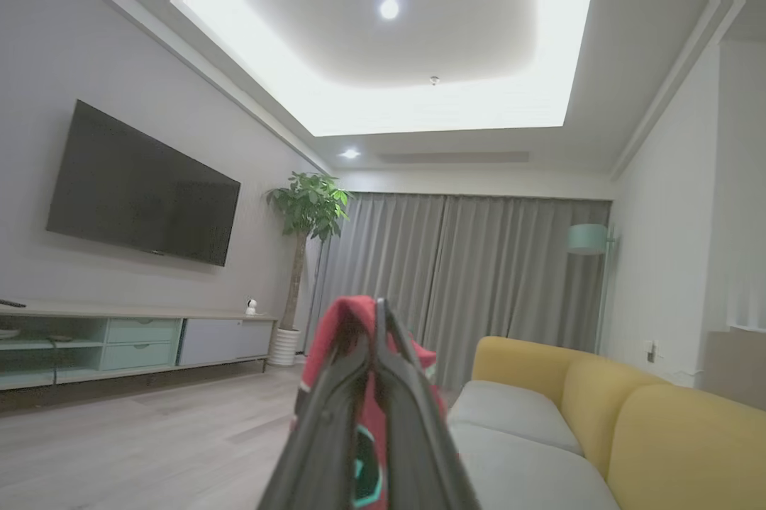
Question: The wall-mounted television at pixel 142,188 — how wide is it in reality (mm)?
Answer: Edge to edge, the wall-mounted television at pixel 142,188 spans 735mm.

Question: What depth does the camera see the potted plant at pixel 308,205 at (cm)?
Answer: The camera sees the potted plant at pixel 308,205 at a depth of 341.5cm.

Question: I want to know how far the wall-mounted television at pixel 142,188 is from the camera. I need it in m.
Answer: The estimated depth of the wall-mounted television at pixel 142,188 from the camera is 2.196m.

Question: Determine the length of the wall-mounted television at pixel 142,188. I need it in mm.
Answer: The maximum extent of the wall-mounted television at pixel 142,188 is roughly 1204mm.

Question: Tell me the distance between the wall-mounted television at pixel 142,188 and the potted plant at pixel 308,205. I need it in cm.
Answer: The Euclidean distance from the wall-mounted television at pixel 142,188 to the potted plant at pixel 308,205 measures 149.5cm.

